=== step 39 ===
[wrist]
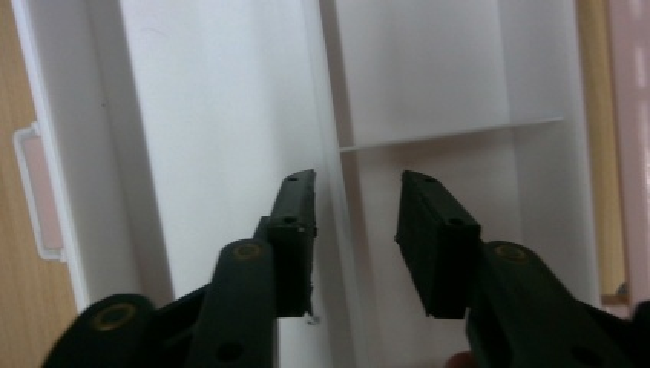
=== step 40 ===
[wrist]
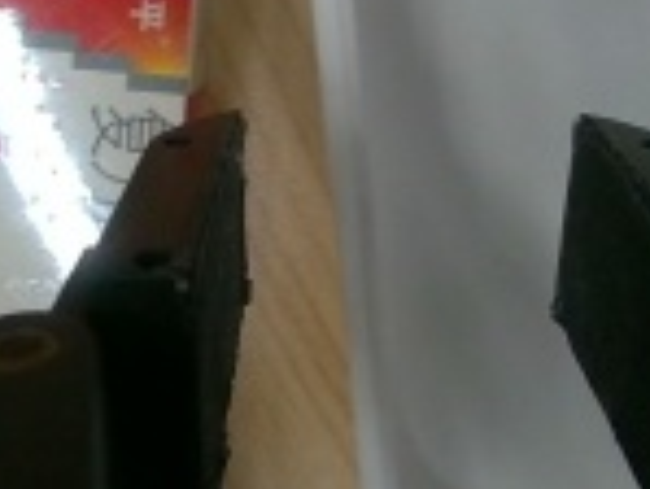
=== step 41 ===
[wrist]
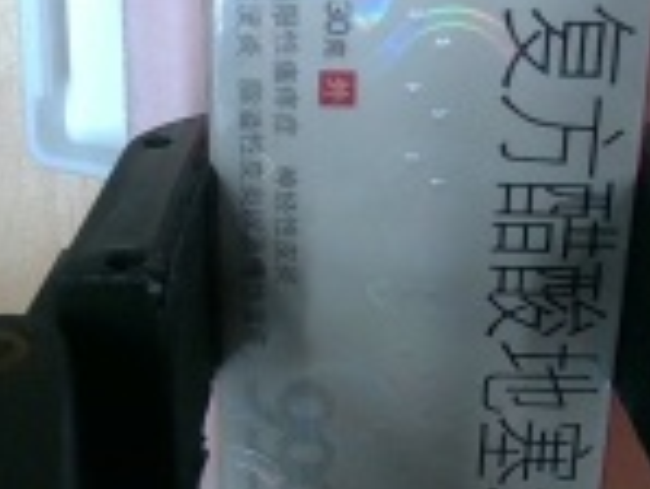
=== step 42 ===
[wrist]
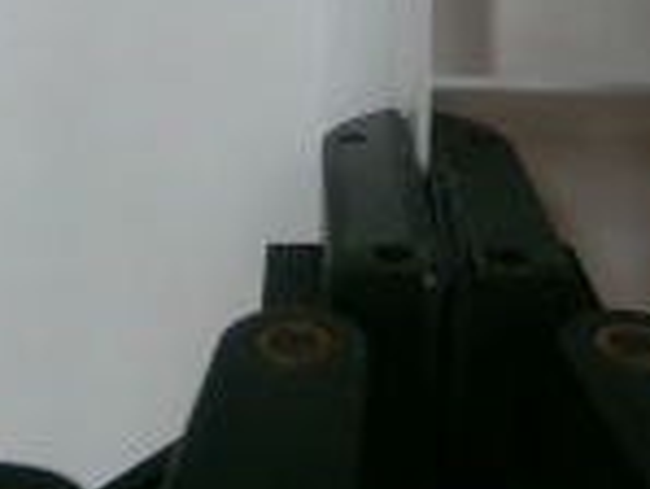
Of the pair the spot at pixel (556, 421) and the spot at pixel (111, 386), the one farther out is the spot at pixel (111, 386).
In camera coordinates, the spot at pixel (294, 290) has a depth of 97 millimetres.
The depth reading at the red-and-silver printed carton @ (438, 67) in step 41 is 84 millimetres.
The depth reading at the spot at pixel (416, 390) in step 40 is 168 millimetres.
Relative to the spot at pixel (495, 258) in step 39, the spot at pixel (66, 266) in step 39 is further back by 151 millimetres.
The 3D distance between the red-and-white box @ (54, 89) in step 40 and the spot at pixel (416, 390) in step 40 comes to 80 millimetres.
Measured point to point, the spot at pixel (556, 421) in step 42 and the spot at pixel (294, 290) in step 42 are 29 millimetres apart.
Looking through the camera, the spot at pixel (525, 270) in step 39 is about 61 millimetres away.
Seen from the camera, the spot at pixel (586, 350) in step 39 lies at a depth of 47 millimetres.
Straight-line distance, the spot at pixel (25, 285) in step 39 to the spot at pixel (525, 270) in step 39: 279 millimetres.
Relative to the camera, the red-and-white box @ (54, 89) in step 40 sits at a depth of 131 millimetres.
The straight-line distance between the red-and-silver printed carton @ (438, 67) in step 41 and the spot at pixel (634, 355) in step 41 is 32 millimetres.
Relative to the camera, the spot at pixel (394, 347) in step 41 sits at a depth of 93 millimetres.
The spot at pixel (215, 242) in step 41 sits 91 millimetres from the camera.
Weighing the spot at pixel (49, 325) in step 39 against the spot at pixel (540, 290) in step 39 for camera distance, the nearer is the spot at pixel (540, 290) in step 39.
